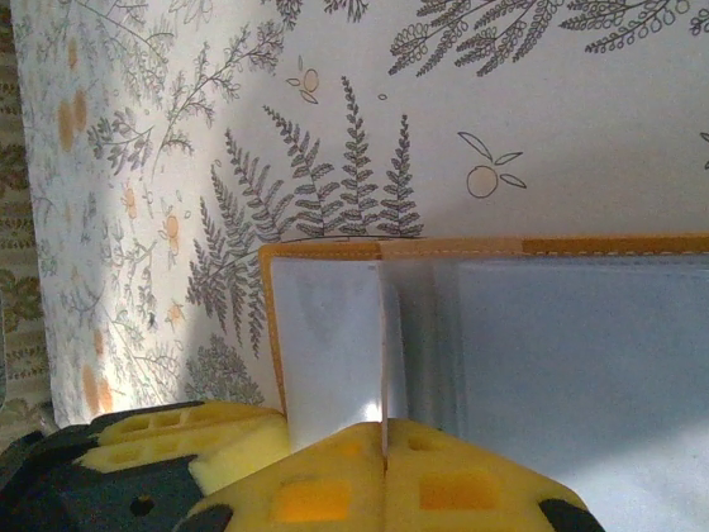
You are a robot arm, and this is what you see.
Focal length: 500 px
distance from the surface at [653, 126] to the surface at [438, 250] (metres)? Leave out the unit. Answer: 0.05
Hey, which is nearer the camera, the surface at [95, 370] or the surface at [653, 126]? Answer: surface at [653, 126]
How far away does the surface at [101, 346] sit from the point where this was shot (metres)? Leave out the unit. Answer: 0.36
